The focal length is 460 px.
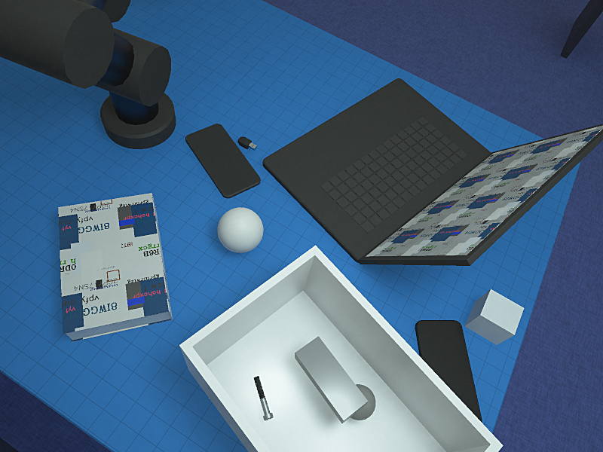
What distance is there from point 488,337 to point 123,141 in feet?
2.086

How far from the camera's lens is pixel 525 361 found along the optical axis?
5.214ft

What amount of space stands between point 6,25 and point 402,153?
0.596 meters

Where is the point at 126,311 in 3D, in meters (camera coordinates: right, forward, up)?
(-0.225, 0.596, -0.110)

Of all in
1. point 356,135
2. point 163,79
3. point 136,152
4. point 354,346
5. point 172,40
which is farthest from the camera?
point 172,40

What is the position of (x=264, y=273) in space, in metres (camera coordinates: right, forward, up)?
(-0.055, 0.685, -0.070)

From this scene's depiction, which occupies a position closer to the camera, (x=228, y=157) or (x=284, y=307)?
(x=284, y=307)

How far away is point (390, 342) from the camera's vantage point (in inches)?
21.37

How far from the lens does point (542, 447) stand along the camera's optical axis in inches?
57.28

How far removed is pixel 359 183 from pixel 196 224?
27.5 centimetres

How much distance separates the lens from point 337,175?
2.545 ft

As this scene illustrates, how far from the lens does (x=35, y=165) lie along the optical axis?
72.8cm

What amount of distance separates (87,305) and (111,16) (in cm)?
44.1

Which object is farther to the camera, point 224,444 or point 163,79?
point 163,79

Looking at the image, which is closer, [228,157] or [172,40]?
[228,157]

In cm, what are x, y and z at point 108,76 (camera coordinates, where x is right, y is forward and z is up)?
(-25.5, 61.1, 19.7)

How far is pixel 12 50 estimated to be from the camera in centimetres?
50.1

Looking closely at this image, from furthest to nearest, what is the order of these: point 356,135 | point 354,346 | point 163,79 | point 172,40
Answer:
1. point 172,40
2. point 356,135
3. point 163,79
4. point 354,346

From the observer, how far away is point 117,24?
909 mm

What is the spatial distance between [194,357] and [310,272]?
0.191m

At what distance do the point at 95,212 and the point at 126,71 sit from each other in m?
0.202

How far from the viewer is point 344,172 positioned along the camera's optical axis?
2.559ft

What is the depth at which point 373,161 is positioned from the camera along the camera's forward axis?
80.1cm
